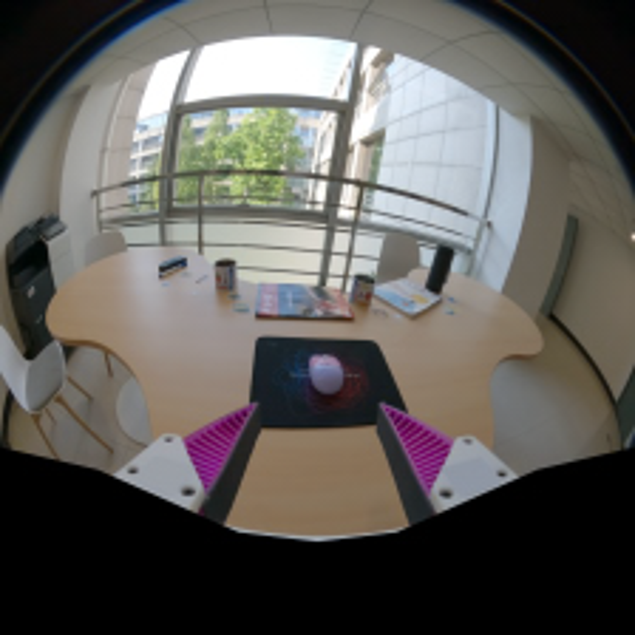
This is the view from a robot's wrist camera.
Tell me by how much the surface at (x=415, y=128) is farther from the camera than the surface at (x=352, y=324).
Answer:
2396 mm
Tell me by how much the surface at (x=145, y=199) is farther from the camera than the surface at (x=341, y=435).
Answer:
1289 mm
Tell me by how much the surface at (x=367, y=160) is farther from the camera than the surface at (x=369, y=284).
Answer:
4217 mm
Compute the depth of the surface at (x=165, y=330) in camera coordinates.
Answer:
539 mm
